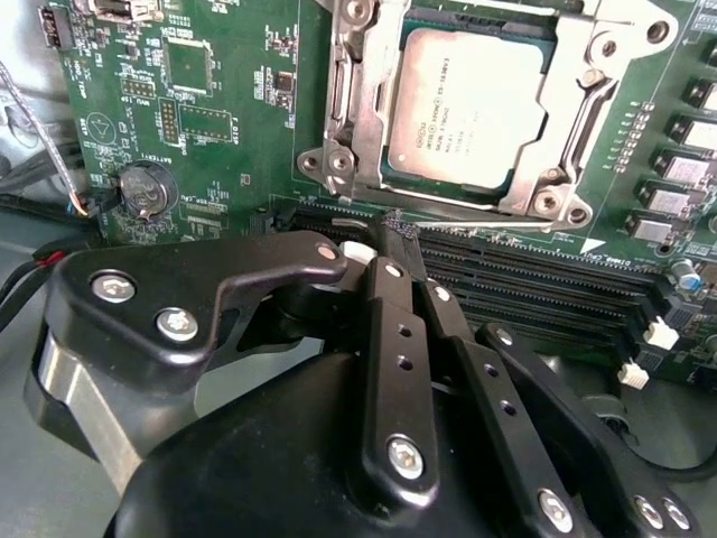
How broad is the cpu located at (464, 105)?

Approximately 0.044 meters.

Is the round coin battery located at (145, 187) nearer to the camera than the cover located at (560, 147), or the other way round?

The cover.

